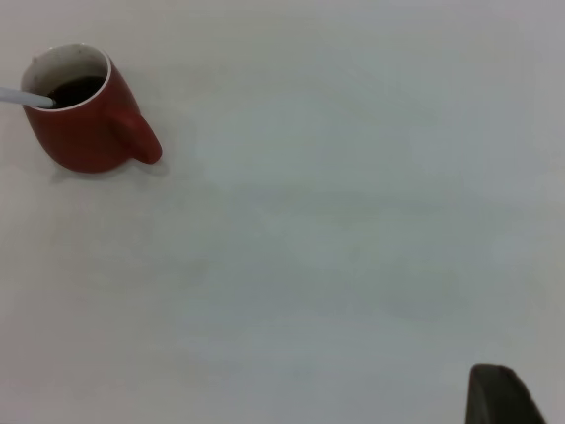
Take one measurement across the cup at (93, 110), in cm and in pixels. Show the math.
True size ≈ 9.3 cm
Edges: (38, 141), (130, 90)
Size in the image = √((130 − 38)² + (141 − 90)²) = 105 px
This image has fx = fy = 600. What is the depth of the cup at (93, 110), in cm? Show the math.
Depth = focal length × true size / size in the image = 600 × 9.3 / 105 = 53.1 cm
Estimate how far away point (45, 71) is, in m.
0.540
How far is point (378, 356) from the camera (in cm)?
48.7
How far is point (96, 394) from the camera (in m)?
0.476
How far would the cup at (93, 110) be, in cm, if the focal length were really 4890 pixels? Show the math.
Depth = focal length × true size / size in the image = 4890 × 9.3 / 105 = 433.1 cm
